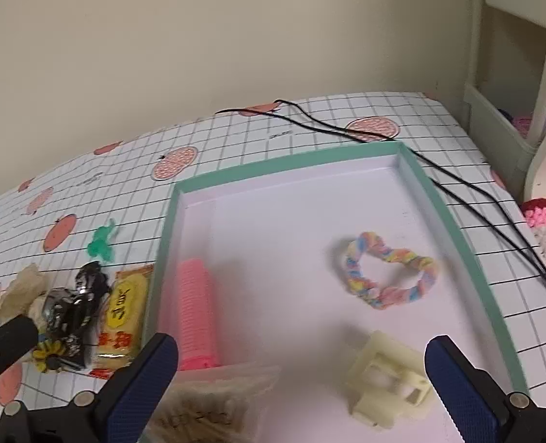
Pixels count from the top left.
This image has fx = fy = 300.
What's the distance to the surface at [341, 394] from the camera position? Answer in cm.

About 16.1 cm.

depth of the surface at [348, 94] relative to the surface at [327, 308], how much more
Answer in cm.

About 23.1 cm.

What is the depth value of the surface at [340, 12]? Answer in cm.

About 36.3 cm.

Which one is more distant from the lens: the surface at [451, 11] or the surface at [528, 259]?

The surface at [451, 11].

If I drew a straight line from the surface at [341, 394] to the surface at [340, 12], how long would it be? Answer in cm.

About 47.6 cm.

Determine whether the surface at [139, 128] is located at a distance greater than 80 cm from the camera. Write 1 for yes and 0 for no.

0

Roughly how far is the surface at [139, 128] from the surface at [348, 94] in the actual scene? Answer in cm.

About 38.1 cm.

